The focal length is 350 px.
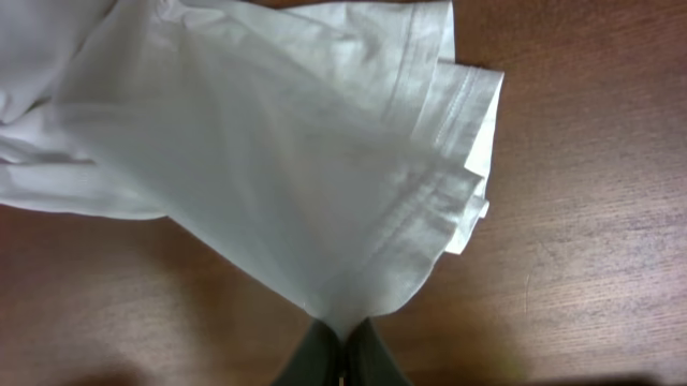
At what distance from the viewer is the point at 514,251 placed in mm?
231

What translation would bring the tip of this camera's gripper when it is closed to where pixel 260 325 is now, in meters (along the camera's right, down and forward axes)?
(-0.064, 0.072, 0.182)

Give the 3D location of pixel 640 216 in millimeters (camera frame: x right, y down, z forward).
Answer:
(186, 15, 214)

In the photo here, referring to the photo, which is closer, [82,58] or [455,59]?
[455,59]

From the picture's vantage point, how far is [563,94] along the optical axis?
0.208m

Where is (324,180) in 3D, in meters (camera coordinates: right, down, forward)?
(-0.010, -0.007, 0.230)

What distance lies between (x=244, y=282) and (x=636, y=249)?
0.270m

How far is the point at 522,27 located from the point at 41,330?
1.509 ft

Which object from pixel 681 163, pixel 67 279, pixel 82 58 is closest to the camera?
pixel 681 163

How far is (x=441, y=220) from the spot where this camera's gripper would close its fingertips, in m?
0.147

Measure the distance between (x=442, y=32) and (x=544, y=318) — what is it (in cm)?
20.1

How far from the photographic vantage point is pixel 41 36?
9.52 inches

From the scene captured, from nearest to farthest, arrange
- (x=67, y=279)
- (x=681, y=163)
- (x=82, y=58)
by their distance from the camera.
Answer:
(x=681, y=163) → (x=82, y=58) → (x=67, y=279)

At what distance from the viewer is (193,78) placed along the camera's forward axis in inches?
9.21

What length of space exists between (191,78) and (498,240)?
0.233 metres

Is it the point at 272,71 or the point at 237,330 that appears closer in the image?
the point at 272,71

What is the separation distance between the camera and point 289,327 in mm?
273

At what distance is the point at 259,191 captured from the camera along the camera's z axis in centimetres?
23.7

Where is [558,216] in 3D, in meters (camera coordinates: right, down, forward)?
(0.140, 0.016, 0.222)

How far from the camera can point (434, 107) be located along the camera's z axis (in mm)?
217

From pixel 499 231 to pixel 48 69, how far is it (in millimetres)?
335

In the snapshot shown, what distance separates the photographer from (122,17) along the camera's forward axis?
23.2cm

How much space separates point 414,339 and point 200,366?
18.3 centimetres

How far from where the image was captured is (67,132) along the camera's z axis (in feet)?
0.824

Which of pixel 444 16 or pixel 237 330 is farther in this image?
pixel 237 330

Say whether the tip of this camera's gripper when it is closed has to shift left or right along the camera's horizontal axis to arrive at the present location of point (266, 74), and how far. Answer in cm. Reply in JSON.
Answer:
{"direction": "left", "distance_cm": 4.7}

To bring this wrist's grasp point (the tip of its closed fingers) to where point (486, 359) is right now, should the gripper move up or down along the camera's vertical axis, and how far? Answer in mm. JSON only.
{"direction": "down", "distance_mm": 87}
